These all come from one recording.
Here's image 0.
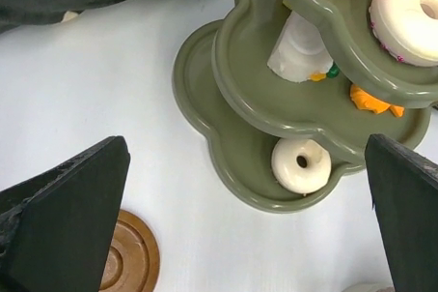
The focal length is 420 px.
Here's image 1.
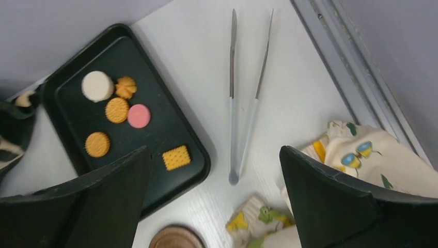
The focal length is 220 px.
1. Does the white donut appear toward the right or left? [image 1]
left
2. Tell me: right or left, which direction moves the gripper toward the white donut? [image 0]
right
